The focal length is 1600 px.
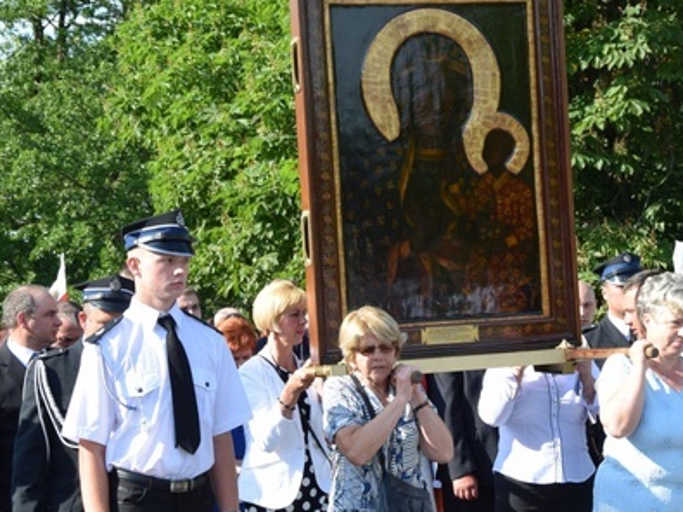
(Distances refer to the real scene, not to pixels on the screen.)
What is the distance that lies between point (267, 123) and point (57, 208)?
15.1m

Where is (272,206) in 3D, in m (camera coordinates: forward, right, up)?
(20.56, -0.88, 0.63)

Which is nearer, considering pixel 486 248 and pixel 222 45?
pixel 486 248

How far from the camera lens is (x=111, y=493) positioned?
5.89 m

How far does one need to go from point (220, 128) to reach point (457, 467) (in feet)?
43.2

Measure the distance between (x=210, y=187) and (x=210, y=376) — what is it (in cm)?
1618

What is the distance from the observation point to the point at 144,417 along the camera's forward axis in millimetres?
5910

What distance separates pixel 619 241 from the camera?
18.0 m

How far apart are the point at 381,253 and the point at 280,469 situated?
4.13 feet

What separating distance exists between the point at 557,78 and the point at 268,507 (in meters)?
2.35

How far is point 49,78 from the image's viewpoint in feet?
122

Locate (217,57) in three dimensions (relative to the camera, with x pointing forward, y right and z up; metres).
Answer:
(22.18, -1.70, 2.72)

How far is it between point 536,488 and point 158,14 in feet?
58.9

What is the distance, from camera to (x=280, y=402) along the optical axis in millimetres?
6994

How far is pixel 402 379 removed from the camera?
614cm

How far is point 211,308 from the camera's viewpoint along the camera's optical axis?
89.4 ft

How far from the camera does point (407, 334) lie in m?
6.78

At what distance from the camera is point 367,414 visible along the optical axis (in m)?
6.22

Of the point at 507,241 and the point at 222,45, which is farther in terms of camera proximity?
the point at 222,45

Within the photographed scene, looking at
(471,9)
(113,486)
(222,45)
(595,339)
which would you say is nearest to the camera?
(113,486)

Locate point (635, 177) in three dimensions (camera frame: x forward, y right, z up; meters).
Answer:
(18.68, 3.45, 0.93)

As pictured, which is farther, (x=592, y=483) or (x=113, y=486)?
(x=592, y=483)

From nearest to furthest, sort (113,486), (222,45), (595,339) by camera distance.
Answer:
(113,486), (595,339), (222,45)
